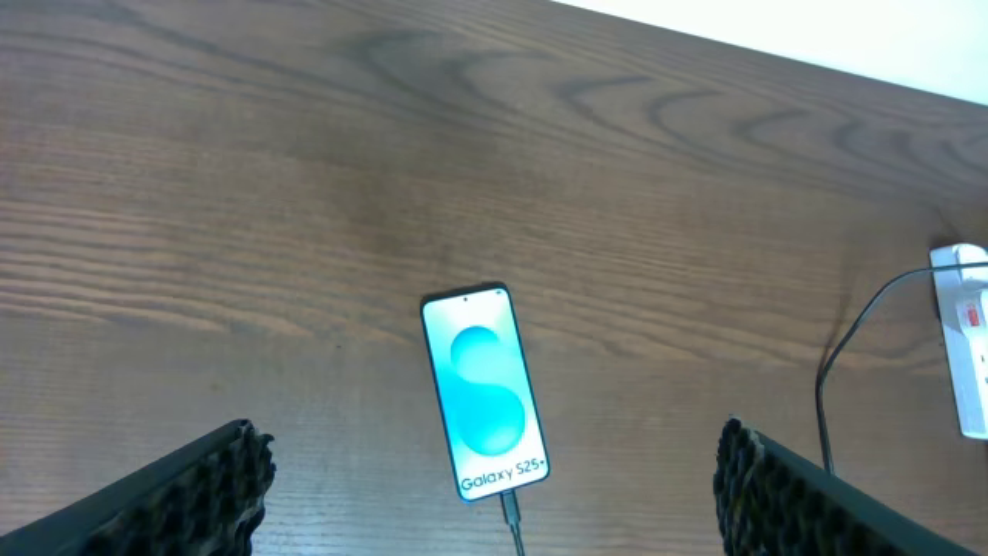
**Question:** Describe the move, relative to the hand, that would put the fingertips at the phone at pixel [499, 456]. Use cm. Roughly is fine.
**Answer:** right by 0; down by 22; forward by 22

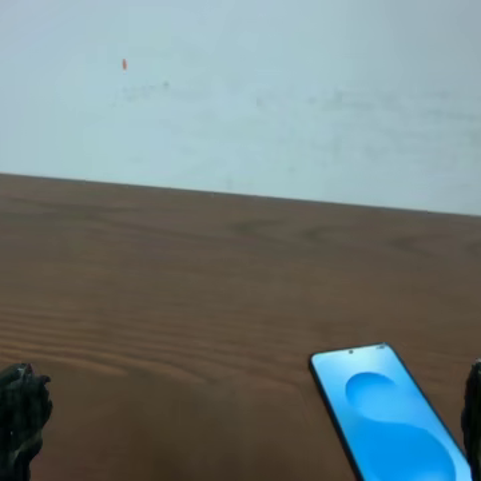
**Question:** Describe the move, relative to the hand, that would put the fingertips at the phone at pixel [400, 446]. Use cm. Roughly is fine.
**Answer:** right by 9; down by 18; forward by 13

